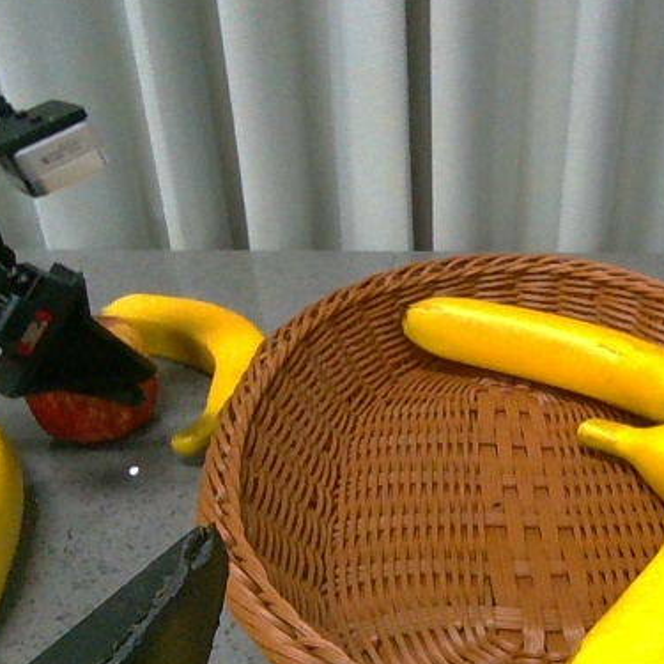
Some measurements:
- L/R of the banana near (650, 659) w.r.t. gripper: Right.
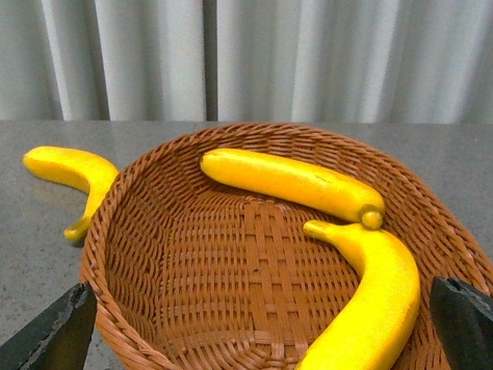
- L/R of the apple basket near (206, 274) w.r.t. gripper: Left.
